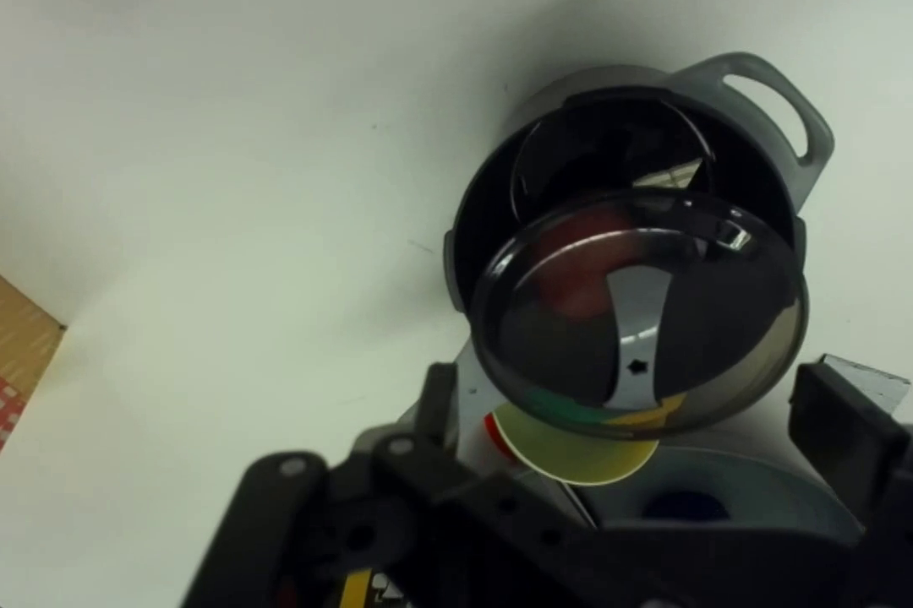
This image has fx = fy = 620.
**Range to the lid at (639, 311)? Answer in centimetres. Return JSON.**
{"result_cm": 19.5}

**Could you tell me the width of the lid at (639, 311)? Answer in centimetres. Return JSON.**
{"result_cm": 10.8}

